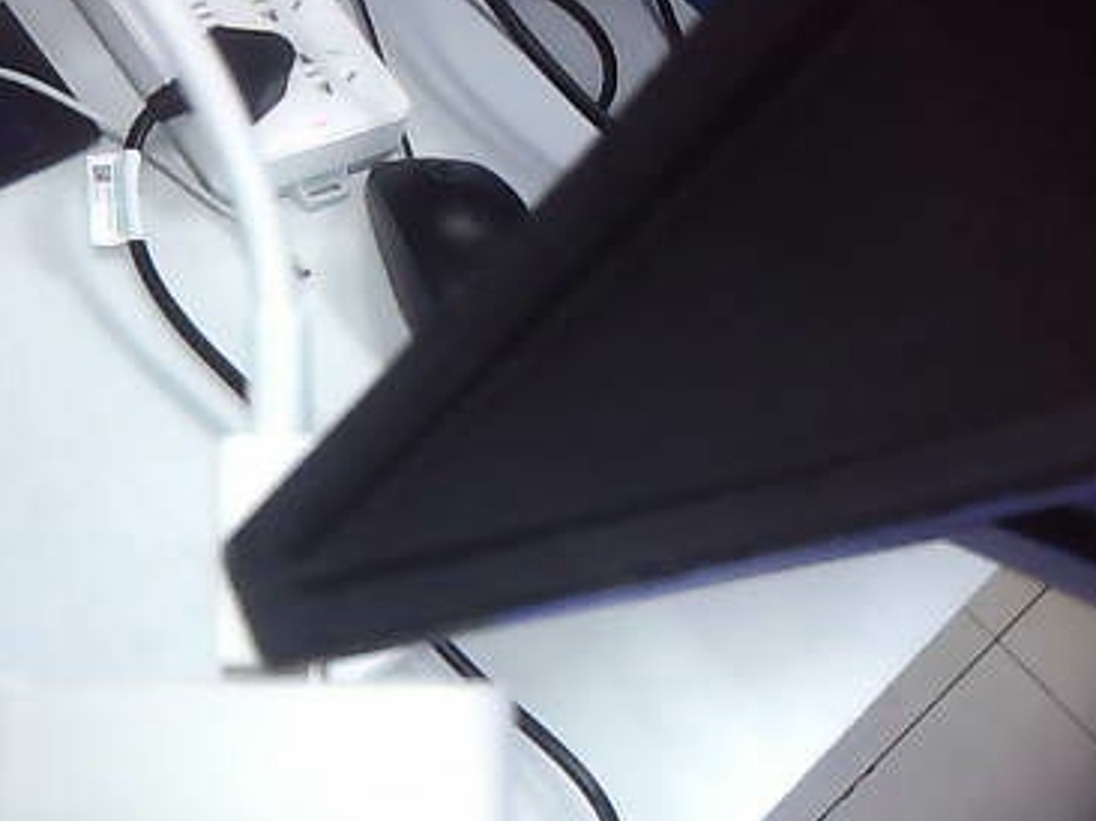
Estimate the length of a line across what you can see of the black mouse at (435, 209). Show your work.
Physical span ≈ 5.7 cm
Opposite edges: (385, 260), (480, 164)
Apparent span = √((480 - 385)² + (260 - 164)²) = 135 px
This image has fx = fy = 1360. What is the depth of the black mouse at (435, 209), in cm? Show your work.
Depth = focal length · physical span / apparent span = 1360 · 5.7 / 135 = 57.4 cm
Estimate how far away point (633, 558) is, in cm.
8.9
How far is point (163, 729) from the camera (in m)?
0.086
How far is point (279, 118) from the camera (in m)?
0.530
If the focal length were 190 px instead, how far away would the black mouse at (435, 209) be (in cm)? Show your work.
Depth = focal length · physical span / apparent span = 190 · 5.7 / 135 = 8.0 cm
